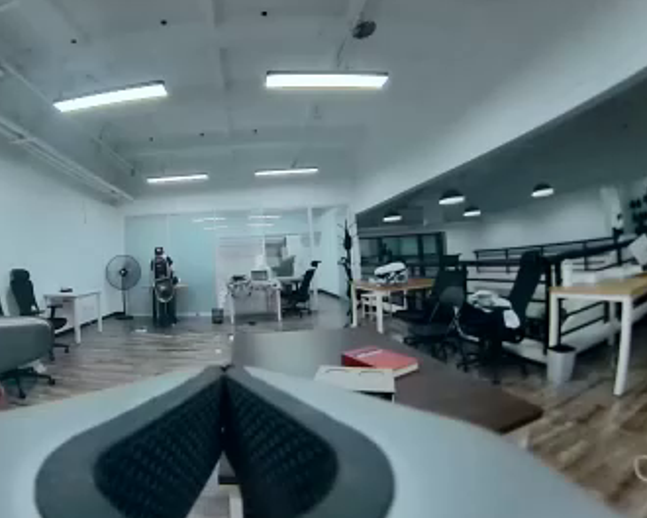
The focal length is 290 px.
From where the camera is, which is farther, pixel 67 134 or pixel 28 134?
pixel 67 134

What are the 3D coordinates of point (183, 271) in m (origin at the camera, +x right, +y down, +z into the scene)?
(-2.732, 0.300, 5.405)

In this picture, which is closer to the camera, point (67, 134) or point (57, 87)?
point (57, 87)

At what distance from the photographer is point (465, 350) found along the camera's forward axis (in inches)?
124.62

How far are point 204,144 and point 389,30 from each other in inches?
147.03

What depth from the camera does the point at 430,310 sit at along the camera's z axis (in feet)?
11.062

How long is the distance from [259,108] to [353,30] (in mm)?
2765

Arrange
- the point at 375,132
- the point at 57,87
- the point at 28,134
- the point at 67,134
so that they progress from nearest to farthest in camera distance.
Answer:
the point at 28,134 → the point at 57,87 → the point at 67,134 → the point at 375,132

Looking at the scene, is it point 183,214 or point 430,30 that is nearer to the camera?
point 430,30

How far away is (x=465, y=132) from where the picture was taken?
324.3 centimetres

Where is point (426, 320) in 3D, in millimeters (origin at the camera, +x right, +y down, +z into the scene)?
(1104, 653, 3267)

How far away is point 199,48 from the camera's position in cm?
257.2

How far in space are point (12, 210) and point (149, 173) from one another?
10.110 ft

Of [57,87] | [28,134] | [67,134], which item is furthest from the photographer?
[67,134]

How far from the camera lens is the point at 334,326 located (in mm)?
4910

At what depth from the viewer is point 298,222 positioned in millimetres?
5956

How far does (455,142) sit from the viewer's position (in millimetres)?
3435

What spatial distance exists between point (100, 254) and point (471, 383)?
5910 mm

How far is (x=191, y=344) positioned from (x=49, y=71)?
4071 millimetres

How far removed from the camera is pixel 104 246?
15.337 ft

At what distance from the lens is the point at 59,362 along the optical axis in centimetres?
244.3

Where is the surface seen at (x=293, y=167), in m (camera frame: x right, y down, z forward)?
(-0.519, -1.711, 5.430)

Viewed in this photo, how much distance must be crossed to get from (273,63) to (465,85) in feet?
7.377
